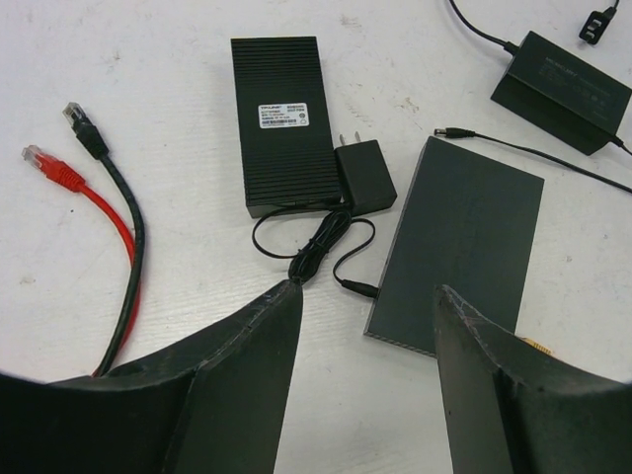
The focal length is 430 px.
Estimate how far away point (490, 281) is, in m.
0.31
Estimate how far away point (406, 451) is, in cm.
28.7
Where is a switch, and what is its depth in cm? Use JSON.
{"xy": [462, 242], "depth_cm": 31.2}
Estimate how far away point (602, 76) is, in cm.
36.6
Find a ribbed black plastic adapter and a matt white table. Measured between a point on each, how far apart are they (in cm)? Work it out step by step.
Ribbed black plastic adapter: pixel (281, 118), depth ≈ 31.8 cm
Matt white table: pixel (161, 59), depth ≈ 34.4 cm
Difference across the image ≈ 11.9 cm
Depth difference = 34.4 − 31.8 = 2.6 cm
Distance = √(difference across the image² + depth difference²) = √(11.9² + 2.6²) = 12.2 cm
